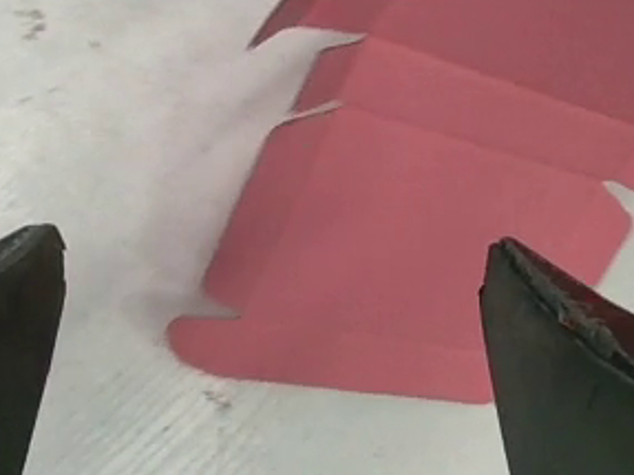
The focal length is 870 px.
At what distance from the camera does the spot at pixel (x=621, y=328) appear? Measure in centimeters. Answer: approx. 10.2 cm
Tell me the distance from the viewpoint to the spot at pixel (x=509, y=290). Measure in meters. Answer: approx. 0.137 m
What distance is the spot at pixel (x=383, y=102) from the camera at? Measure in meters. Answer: approx. 0.268 m
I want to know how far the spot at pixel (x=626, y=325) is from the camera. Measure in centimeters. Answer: approx. 10.3 cm
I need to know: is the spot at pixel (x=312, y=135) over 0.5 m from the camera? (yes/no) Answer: no
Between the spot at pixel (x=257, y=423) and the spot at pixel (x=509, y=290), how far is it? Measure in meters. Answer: approx. 0.206 m
